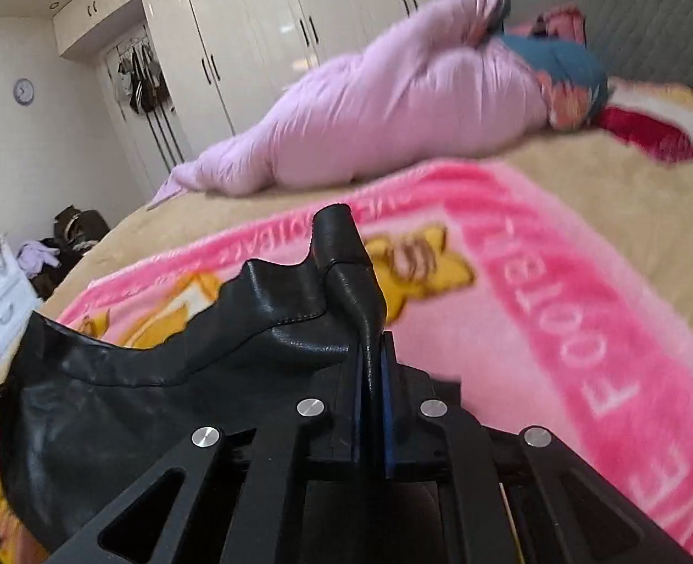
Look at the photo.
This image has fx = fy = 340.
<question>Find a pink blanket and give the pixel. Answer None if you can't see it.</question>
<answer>x=566, y=308</answer>
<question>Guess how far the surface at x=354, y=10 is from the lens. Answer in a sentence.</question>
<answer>From where the picture was taken, the surface at x=354, y=10 is about 187.5 cm away.</answer>
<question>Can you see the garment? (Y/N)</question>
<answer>Y</answer>
